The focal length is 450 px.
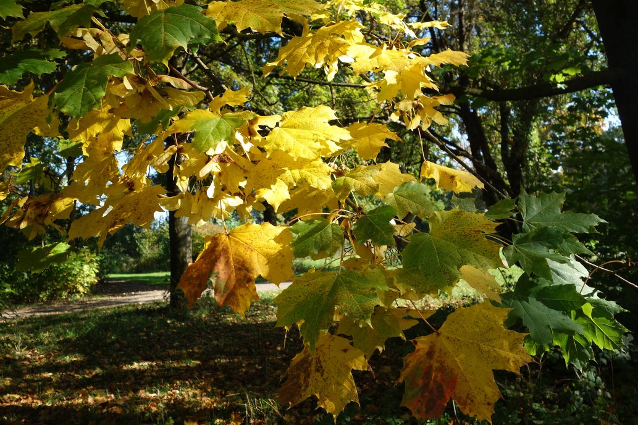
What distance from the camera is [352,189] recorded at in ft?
3.91

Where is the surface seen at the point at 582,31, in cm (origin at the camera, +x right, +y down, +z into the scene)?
(581, -399, 996)

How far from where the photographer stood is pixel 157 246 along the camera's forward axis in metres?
26.9

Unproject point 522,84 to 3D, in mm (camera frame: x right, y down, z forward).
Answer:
(3898, -2448, 8635)

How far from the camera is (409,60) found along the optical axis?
1.45 metres

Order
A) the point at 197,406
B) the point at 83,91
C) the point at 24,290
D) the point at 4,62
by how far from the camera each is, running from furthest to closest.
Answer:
the point at 24,290 > the point at 197,406 > the point at 4,62 > the point at 83,91

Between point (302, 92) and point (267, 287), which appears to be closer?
point (302, 92)

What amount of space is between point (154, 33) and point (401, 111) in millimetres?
967

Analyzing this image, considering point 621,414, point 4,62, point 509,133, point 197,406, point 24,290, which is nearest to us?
point 4,62

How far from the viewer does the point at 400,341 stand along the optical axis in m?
6.40

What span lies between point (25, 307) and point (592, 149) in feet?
45.4

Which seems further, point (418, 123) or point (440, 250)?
point (418, 123)

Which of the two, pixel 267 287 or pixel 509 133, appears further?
pixel 267 287

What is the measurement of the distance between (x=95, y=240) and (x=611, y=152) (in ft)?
53.6

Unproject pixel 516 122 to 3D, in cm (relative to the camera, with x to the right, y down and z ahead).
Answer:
(443, -203, 1012)

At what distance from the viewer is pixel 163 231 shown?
24.5m

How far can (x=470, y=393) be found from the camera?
1.18 m

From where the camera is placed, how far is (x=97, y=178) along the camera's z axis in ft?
4.72

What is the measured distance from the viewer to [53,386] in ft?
19.0

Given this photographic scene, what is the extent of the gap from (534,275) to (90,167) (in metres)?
1.40

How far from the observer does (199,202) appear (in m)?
1.32

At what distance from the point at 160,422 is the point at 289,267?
4.23m

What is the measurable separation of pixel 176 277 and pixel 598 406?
7692mm
